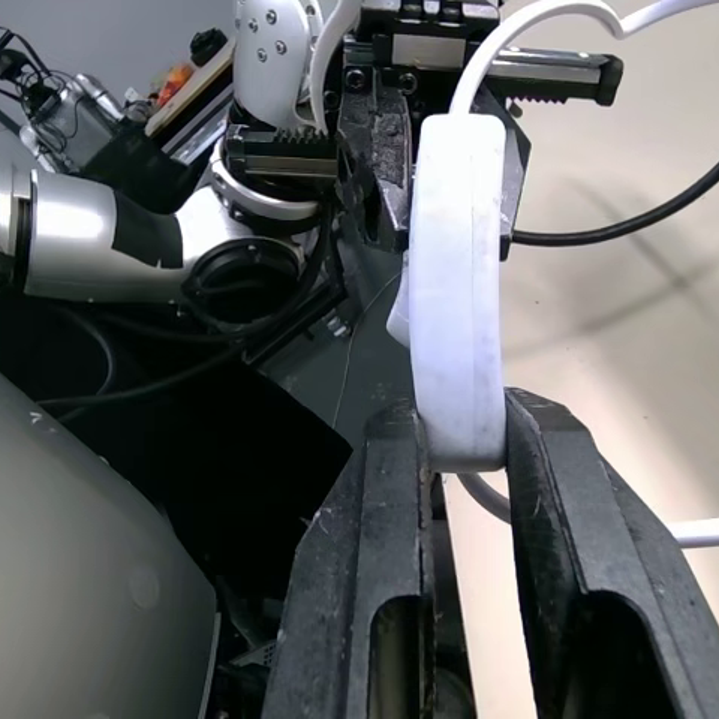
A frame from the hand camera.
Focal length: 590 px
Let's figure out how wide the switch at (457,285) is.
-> 1.4 cm.
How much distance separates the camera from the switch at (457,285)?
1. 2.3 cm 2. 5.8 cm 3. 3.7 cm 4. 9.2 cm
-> 4
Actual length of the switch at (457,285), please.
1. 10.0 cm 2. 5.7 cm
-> 2
